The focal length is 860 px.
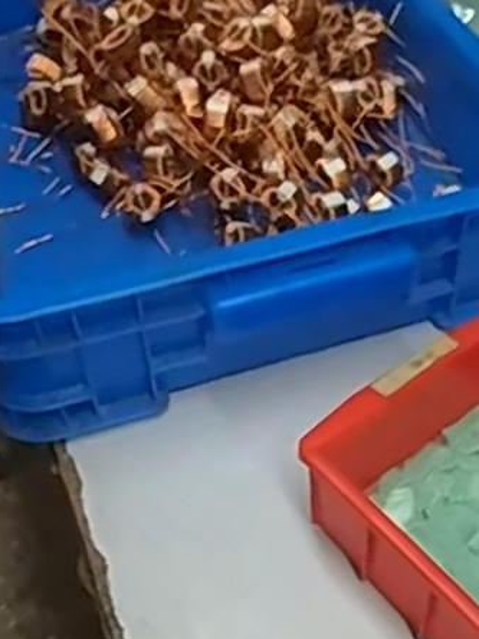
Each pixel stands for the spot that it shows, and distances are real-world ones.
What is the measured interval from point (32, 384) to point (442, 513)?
0.678ft

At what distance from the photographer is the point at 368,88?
553 mm

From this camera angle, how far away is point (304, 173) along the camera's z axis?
52.3cm

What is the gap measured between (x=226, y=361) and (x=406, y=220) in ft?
0.391

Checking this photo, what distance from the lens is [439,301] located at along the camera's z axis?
1.517 feet

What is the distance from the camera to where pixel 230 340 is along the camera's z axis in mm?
431

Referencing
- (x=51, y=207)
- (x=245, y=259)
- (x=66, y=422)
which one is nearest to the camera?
(x=245, y=259)

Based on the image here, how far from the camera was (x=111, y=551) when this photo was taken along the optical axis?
403 mm

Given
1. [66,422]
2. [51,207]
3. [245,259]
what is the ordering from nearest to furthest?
1. [245,259]
2. [66,422]
3. [51,207]

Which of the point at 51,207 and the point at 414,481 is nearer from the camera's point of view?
the point at 414,481

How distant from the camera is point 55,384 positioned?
0.434m

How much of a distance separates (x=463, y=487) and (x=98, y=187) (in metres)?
0.296

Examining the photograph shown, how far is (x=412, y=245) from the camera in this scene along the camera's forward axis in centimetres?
42.5

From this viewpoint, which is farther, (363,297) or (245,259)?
(363,297)

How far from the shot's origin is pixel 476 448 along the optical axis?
16.19 inches

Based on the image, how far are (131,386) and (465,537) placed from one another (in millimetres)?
181

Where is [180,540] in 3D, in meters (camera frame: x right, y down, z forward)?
(-0.027, 0.103, 0.405)

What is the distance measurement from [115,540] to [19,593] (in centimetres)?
83.0

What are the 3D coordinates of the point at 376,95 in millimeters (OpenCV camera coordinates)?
(90, -147, 556)

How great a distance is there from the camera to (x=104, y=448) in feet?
1.453

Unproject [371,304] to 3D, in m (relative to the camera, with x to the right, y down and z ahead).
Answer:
(0.070, -0.008, 0.447)
